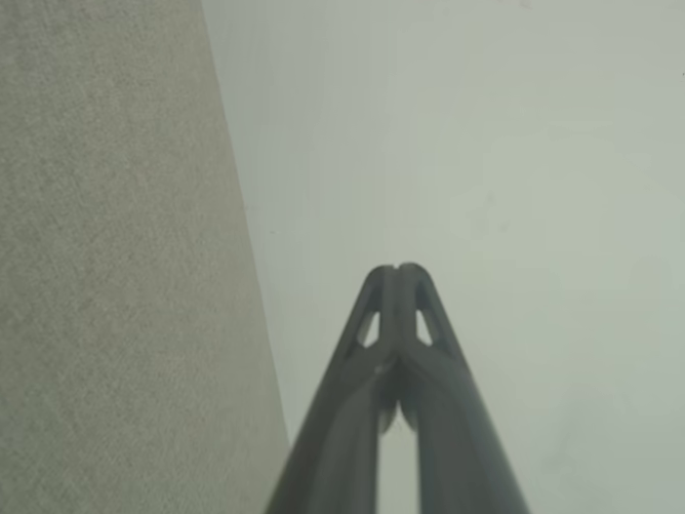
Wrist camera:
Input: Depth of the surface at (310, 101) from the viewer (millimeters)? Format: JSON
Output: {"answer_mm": 536}
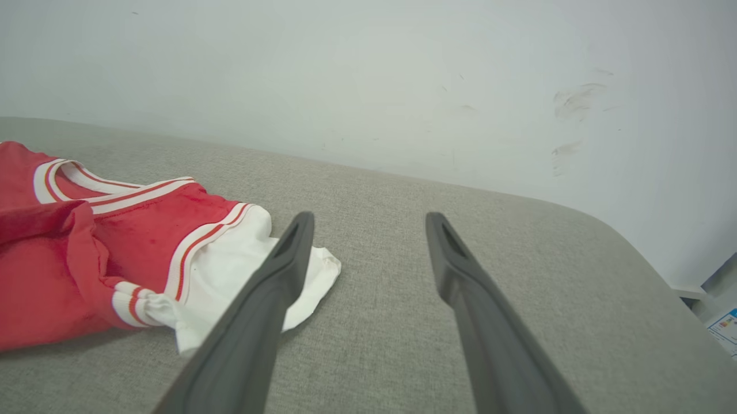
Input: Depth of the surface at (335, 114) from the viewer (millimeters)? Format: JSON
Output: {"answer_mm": 559}
